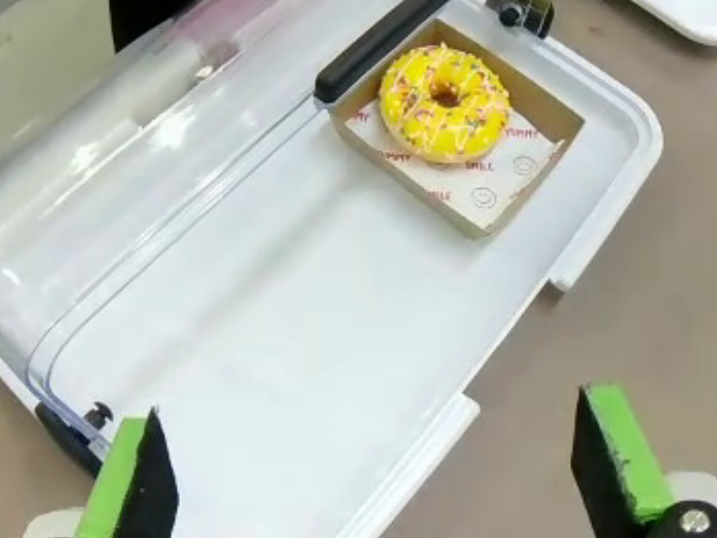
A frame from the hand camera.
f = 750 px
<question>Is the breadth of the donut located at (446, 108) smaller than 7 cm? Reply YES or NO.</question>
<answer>NO</answer>
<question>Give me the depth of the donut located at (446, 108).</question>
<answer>roughly 51.8 cm</answer>
